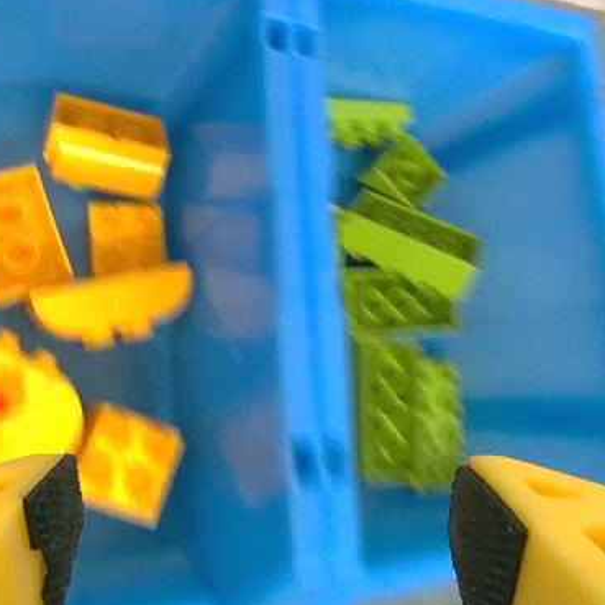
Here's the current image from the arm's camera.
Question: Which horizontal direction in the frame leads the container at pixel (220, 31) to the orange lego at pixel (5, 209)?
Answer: left

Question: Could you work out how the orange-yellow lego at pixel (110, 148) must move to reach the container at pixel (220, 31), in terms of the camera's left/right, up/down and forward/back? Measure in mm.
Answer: 46 to the right; 42 up; 18 back

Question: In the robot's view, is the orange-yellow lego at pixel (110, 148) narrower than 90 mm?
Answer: Yep.

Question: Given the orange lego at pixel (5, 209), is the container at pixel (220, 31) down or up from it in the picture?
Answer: up

